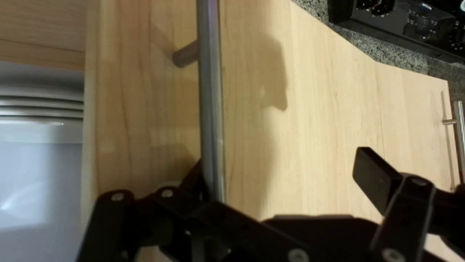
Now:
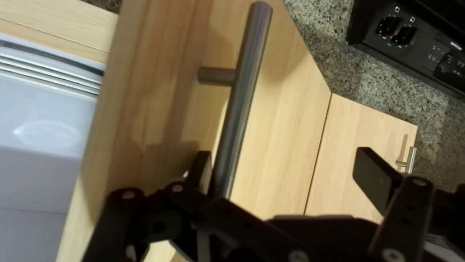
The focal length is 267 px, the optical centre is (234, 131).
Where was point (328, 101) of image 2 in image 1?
[376, 70]
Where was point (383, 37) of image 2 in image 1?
[367, 9]
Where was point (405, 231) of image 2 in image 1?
on the gripper
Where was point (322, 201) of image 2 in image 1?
hidden
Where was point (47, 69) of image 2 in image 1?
[52, 102]
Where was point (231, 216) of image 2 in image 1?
on the gripper
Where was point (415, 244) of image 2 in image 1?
on the gripper
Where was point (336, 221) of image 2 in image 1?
on the gripper
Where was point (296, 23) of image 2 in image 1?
hidden
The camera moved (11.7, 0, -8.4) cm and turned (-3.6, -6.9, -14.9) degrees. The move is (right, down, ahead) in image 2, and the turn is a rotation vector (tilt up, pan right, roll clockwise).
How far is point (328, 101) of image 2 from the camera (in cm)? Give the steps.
Same point in image 1: (376, 70)
Lens distortion: small
With the camera's turn undone = (376, 70) rotated by (3.6, 6.9, 14.9) degrees = (437, 94)
Shift in x = 437 − 328 = 109 px
Pixels from centre = 437 − 234 = 203 px
Depth = (focal length × move right − pixels from centre × move ahead) ÷ shift = (267 × 11.7 − 203 × (-8.4)) ÷ 109 = (3123.9 − (-1705.2)) ÷ 109 = 4829.1 ÷ 109 = 44.3 cm
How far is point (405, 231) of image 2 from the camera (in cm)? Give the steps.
Same point in image 1: it moves with the camera, so can't triangulate
Depth by eye ≈ 8.0 cm
